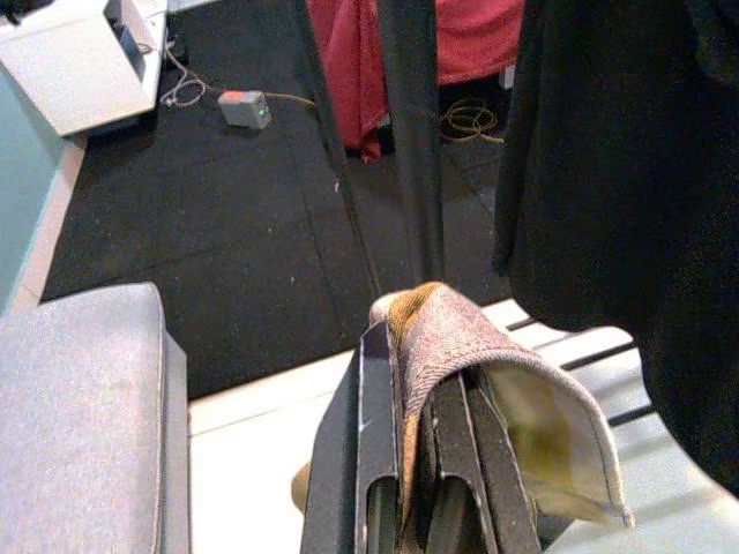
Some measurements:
Between pixel (238, 374) and pixel (360, 397), the one lying at greater depth is pixel (238, 374).
When pixel (43, 283) and pixel (438, 403) are compared by distance to the camera, the closer is pixel (438, 403).
Measured from the camera, pixel (336, 494) is 66 millimeters away.
With pixel (371, 500) set to zero depth, pixel (37, 407) sits at 599 millimeters.
The estimated distance from pixel (360, 397) to pixel (438, 403) is 13 millimeters.
A straight line from pixel (238, 374) to pixel (336, 494) would be 1022 millimeters long.
The estimated distance from pixel (37, 407) to pixel (371, 500) is 784 millimeters.
